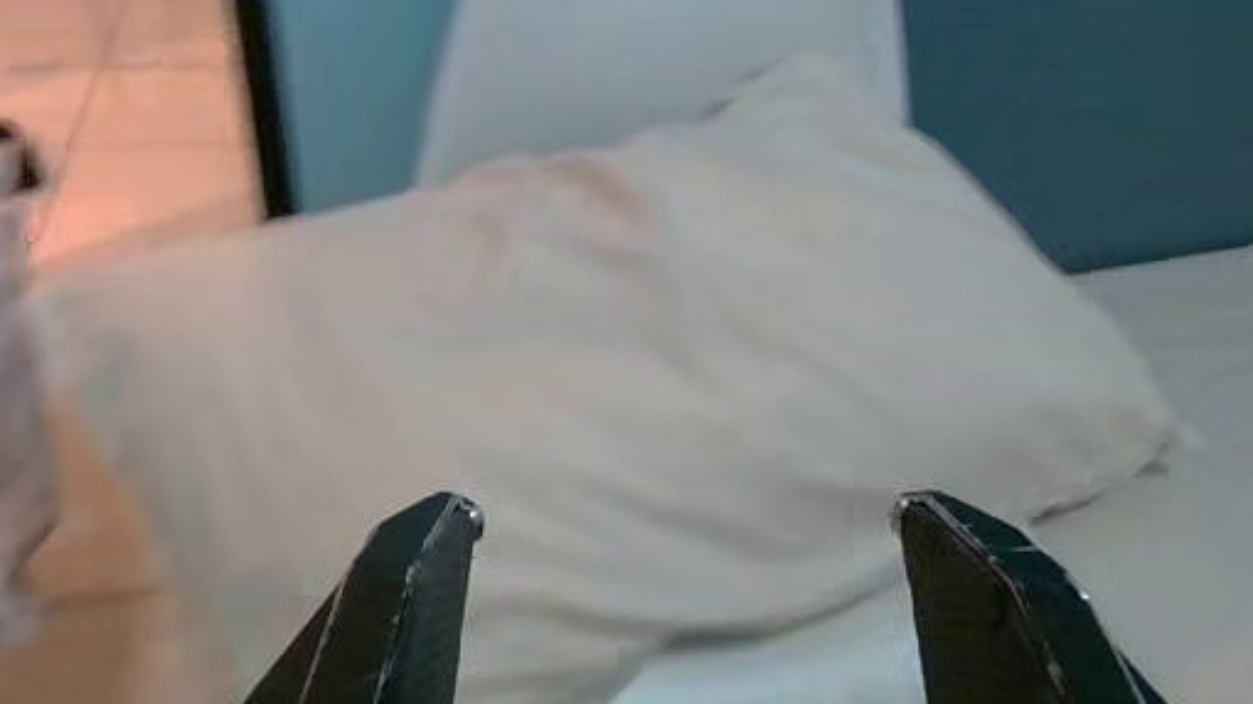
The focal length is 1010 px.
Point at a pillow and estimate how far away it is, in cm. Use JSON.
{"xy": [685, 348], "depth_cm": 53.5}
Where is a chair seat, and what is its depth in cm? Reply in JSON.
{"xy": [840, 675], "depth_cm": 55.0}
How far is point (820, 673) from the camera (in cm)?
54.9
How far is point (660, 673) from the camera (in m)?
0.535
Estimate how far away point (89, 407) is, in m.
0.524
